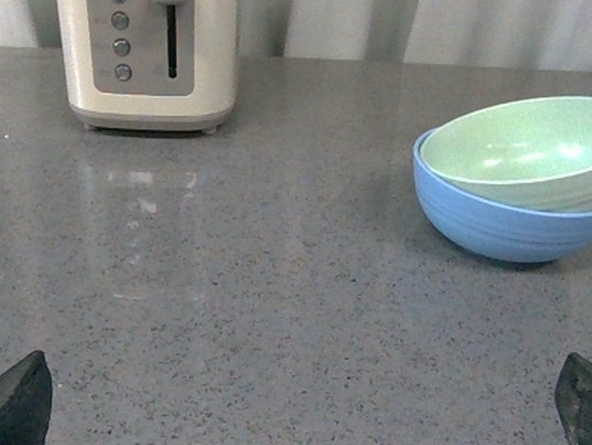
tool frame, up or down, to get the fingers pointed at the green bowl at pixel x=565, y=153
down
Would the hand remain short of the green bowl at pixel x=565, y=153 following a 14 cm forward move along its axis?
yes
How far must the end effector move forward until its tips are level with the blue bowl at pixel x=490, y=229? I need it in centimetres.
24.1
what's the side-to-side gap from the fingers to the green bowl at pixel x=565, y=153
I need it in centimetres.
right 22.1
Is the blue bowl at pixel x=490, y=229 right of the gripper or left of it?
right
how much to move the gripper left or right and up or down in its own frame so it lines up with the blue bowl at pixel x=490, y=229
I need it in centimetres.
right 14.0 / down 10.3
